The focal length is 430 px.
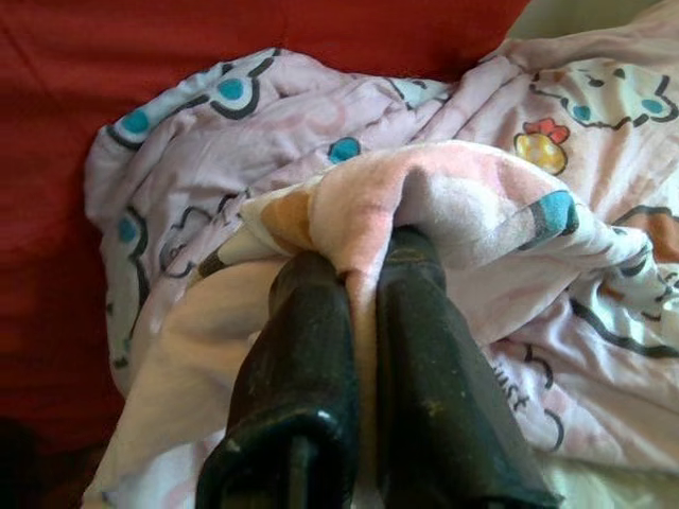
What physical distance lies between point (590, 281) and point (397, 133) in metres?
0.234

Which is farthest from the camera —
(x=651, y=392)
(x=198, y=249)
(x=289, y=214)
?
(x=198, y=249)

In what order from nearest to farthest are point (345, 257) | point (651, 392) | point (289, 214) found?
point (345, 257) < point (289, 214) < point (651, 392)

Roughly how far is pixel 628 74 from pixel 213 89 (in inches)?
22.36

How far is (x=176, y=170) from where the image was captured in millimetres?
402

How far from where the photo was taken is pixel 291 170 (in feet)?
1.304

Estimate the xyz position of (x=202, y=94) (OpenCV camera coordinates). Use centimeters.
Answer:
(-13.2, -15.2, 41.4)

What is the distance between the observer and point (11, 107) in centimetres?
33.8

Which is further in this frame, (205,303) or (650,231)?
(650,231)

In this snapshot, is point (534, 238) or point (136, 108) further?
point (136, 108)

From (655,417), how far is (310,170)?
13.22 inches

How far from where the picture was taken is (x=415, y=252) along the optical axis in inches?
3.00

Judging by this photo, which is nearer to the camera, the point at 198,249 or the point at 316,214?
the point at 316,214

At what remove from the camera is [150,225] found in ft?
1.347

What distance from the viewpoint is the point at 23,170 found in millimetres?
391

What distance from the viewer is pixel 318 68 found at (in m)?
0.483

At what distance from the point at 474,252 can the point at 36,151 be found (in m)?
0.429

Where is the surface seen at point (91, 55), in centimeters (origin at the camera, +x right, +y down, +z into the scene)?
(-20.0, -15.9, 34.5)

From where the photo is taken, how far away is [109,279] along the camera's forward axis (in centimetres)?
46.0

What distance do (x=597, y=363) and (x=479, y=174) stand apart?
0.284m

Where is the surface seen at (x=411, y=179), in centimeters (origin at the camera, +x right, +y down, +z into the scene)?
(1.5, -1.4, 8.4)

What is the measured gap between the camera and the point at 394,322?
0.063 metres

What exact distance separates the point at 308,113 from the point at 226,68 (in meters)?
0.098
